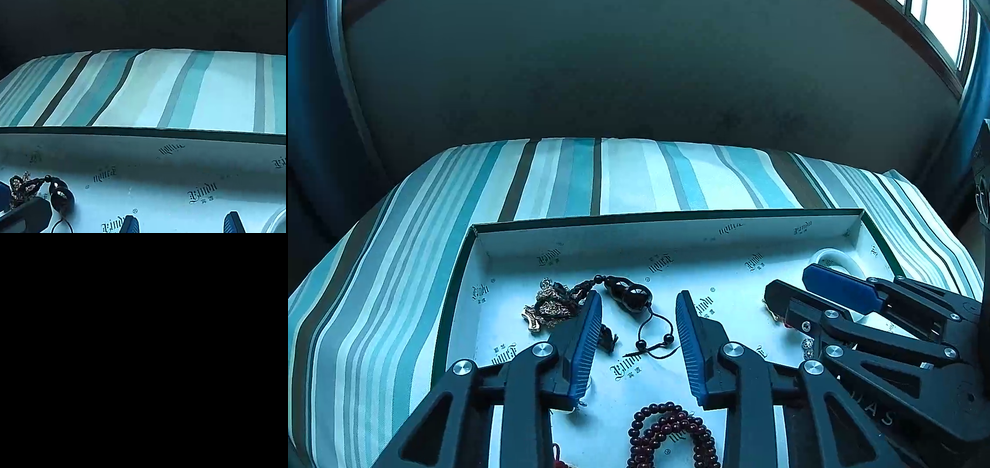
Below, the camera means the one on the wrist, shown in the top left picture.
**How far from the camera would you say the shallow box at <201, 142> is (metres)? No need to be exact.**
Around 0.16 m.

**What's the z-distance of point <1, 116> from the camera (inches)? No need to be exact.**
The camera is 14 in from point <1, 116>.

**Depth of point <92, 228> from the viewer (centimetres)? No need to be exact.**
The camera is 16 cm from point <92, 228>.

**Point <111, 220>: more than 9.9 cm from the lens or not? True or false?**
true

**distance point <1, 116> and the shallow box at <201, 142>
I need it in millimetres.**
~301 mm

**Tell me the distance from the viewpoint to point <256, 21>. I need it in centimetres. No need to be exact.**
About 47 cm from the camera.

